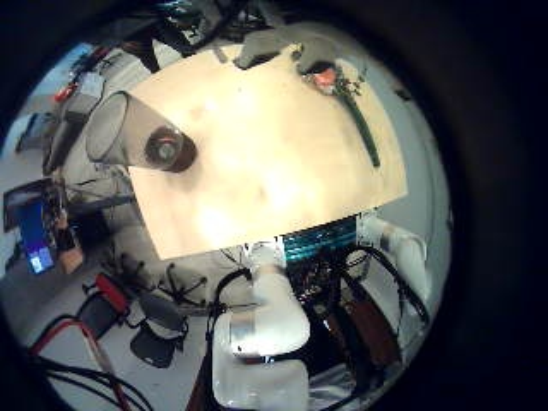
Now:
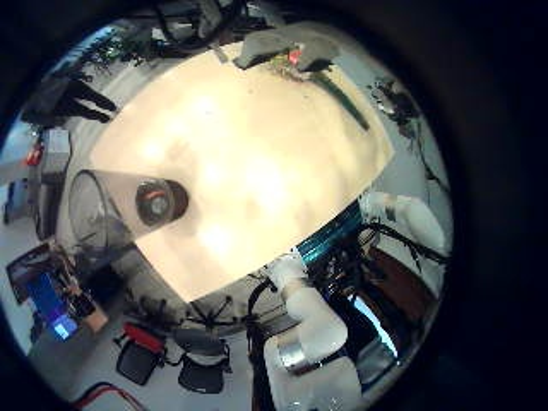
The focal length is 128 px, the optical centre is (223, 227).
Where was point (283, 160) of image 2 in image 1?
[294, 151]
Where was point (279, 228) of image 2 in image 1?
[271, 212]
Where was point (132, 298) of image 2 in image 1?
[113, 253]
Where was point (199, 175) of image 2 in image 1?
[213, 140]
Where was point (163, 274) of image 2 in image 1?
[148, 223]
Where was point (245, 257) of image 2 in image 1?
[230, 230]
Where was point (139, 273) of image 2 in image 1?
[128, 228]
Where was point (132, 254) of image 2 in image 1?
[127, 207]
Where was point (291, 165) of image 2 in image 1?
[301, 158]
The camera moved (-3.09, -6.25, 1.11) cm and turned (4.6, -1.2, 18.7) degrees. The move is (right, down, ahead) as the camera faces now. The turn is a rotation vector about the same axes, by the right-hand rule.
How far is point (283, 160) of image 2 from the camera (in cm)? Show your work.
Match in image 1: (294, 151)
Lens distortion: too large to triangulate
Depth ≈ 30.1 cm
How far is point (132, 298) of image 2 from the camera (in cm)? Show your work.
Match in image 1: (113, 253)
Lens distortion: too large to triangulate
Depth ≈ 145.9 cm
